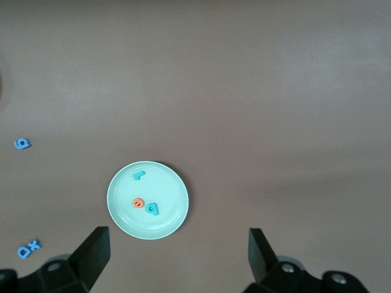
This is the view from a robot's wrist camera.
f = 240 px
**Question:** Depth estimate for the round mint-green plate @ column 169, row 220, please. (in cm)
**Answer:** The round mint-green plate @ column 169, row 220 sits about 58.9 cm away.

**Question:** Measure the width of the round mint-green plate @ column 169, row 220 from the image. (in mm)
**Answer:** It measures about 199 mm.

